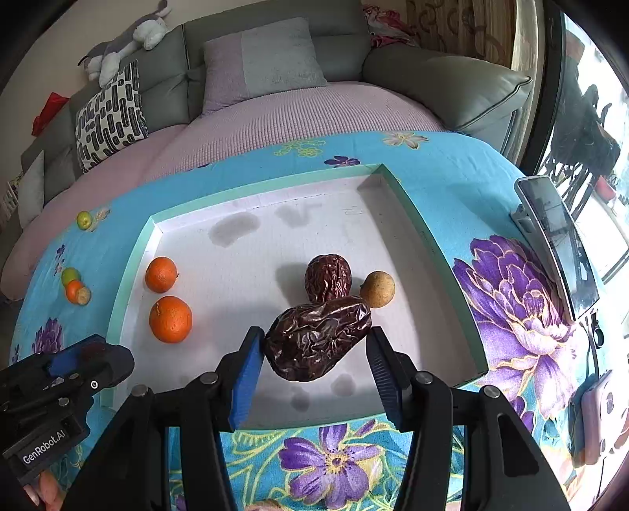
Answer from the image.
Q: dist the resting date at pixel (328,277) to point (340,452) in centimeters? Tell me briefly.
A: My estimate is 12.1 cm.
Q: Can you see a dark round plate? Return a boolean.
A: False
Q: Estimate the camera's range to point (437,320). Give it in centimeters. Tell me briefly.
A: Roughly 16.4 cm from the viewpoint.
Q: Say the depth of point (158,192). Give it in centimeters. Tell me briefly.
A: It's roughly 34.0 cm from the lens.
